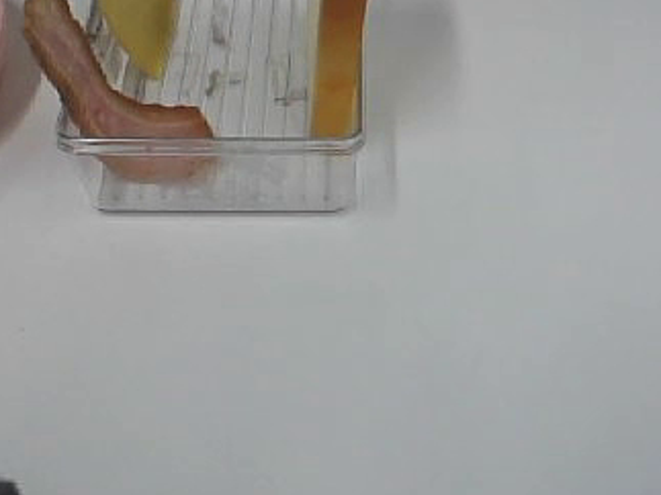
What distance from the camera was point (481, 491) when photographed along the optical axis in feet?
1.25

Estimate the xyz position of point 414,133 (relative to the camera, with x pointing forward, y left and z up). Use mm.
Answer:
(513, -42, 57)

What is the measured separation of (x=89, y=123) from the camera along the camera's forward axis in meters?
0.45

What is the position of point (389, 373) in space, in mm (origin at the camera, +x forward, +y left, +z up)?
(418, -24, -52)

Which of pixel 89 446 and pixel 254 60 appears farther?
pixel 254 60

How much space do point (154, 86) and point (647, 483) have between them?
0.31m

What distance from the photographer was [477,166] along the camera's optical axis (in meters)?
0.50

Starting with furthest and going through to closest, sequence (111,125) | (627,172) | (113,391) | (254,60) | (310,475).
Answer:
(254,60)
(627,172)
(111,125)
(113,391)
(310,475)

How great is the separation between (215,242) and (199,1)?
0.18m

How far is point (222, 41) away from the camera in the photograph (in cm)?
56.2

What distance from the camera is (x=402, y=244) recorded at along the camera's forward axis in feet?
1.53

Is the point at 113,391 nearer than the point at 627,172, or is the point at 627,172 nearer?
the point at 113,391

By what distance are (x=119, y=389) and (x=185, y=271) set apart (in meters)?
0.07

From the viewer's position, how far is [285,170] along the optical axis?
1.506 ft

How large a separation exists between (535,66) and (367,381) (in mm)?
221

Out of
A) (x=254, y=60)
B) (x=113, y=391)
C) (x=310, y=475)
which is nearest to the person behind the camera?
(x=310, y=475)

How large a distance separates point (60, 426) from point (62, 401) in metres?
0.01

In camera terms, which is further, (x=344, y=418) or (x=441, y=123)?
(x=441, y=123)

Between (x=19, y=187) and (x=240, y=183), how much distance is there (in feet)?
0.36

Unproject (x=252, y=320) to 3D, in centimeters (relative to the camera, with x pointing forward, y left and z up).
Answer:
(43.8, 3.3, -3.1)

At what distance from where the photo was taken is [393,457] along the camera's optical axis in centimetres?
39.2

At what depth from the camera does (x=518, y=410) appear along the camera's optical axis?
405 mm

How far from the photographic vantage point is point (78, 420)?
0.41m
